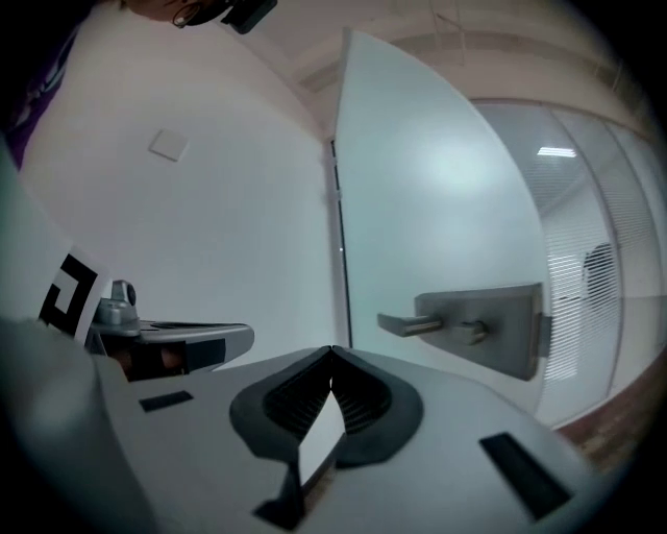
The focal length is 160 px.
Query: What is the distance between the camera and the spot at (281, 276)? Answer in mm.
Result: 549 mm.
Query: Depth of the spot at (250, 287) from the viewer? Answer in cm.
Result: 42.9 cm.
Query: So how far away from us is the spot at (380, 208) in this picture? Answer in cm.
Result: 90.8 cm.
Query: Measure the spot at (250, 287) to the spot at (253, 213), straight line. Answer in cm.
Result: 23.7 cm.
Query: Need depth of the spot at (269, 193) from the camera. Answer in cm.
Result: 53.3 cm.
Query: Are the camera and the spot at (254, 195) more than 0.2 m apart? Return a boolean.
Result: True
